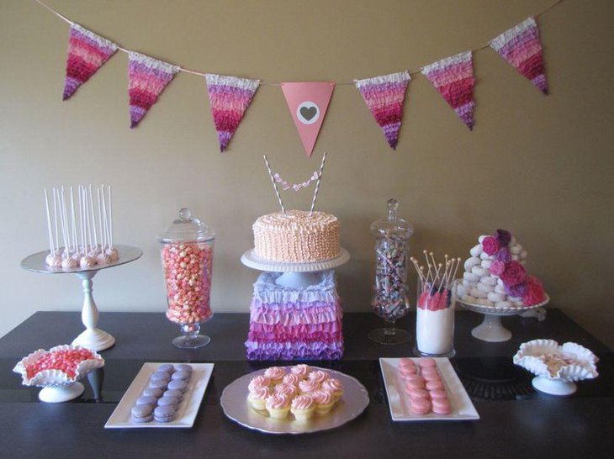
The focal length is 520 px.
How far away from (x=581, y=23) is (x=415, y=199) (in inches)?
28.9

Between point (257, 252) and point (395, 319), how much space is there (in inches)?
17.5

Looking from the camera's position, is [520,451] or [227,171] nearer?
[520,451]

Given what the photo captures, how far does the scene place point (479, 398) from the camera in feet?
3.87

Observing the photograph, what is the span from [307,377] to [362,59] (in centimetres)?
98

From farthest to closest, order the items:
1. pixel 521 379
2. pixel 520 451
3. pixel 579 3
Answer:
pixel 579 3
pixel 521 379
pixel 520 451

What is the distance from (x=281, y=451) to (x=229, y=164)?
936 mm

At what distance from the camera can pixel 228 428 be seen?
1.08m

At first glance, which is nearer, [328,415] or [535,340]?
[328,415]

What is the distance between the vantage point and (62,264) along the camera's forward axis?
4.50ft

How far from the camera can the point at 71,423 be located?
3.58ft

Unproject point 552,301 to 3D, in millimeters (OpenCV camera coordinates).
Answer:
(830, 243, 1754)

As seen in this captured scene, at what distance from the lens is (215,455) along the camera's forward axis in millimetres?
991

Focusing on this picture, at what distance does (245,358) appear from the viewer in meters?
1.38

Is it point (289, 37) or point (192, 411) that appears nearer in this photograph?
point (192, 411)

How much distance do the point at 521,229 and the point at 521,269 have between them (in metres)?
0.31

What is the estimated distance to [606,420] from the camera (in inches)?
42.9

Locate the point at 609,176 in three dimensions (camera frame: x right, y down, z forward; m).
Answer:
(0.98, -0.17, 1.67)

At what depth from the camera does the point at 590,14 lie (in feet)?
5.21

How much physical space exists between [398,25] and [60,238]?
1.27 metres

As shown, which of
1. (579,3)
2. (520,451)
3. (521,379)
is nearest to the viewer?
(520,451)

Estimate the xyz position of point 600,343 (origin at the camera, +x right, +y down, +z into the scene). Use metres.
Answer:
(0.82, 0.32, 1.45)

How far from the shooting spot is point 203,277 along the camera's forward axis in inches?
55.9
